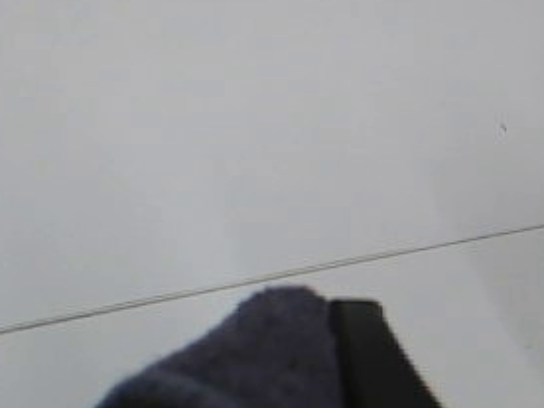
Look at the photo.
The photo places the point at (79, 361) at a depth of 58 cm.
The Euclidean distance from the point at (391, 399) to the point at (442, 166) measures 65 cm.
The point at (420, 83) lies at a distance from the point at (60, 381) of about 38 cm.
